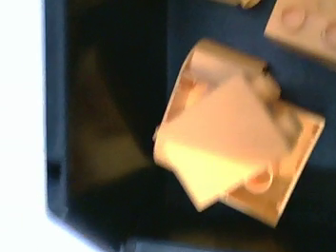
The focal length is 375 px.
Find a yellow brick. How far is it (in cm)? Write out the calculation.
Location: (220, 147)
Edge pixels: (192, 106), (243, 179)
Apparent size = √((243 - 192)² + (179 - 106)²) = 89 px
Actual size ≈ 3.0 cm
Depth = focal length · actual size / apparent size = 375 · 3.0 / 89 = 12.6 cm
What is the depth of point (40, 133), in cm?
22.1
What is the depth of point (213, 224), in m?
0.174
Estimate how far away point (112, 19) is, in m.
0.151
